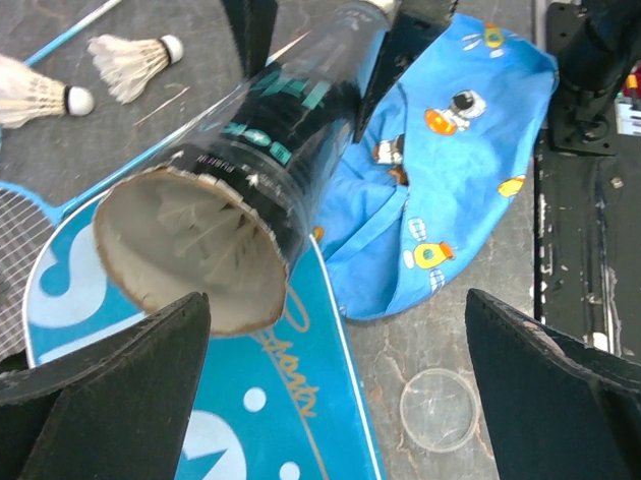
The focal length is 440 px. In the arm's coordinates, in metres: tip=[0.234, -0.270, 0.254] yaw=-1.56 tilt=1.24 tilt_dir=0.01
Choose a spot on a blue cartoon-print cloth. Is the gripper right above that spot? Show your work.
Blue cartoon-print cloth: at (425, 183)
Spot straight below the gripper: (341, 362)
Gap right in the image ≈ 0.079 m
Gap up in the image ≈ 0.158 m
Image right, in the arm's axes = (cos(yaw), sin(yaw)) = (cos(-1.56), sin(-1.56)) = (0.011, -1.000)
Image up, in the arm's axes = (-sin(yaw), cos(yaw)) = (1.000, 0.011)
Move = gap right · image right + gap up · image up = 0.079 · (0.011, -1.000) + 0.158 · (1.000, 0.011) = (0.159, -0.077) m
Target = tip + move = (0.234, -0.270) + (0.159, -0.077) = (0.393, -0.347) m
Distance to move = √(0.159² + (-0.077)²) = 0.177 m
Lined up (within 0.02 m)? 0.177 ≥ 0.02, so no
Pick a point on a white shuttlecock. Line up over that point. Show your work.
White shuttlecock: at (129, 61)
Spot straight below the gripper: (341, 362)
Gap right in the image ≈ -0.198 m
Gap up in the image ≈ 0.275 m
Image right, in the arm's axes = (cos(yaw), sin(yaw)) = (cos(-1.56), sin(-1.56)) = (0.011, -1.000)
Image up, in the arm's axes = (-sin(yaw), cos(yaw)) = (1.000, 0.011)
Move = gap right · image right + gap up · image up = -0.198 · (0.011, -1.000) + 0.275 · (1.000, 0.011) = (0.273, 0.201) m
Target = tip + move = (0.234, -0.270) + (0.273, 0.201) = (0.507, -0.069) m
Distance to move = √(0.273² + 0.201²) = 0.339 m
Already lined up (within 0.02 m)? 0.339 ≥ 0.02, so no
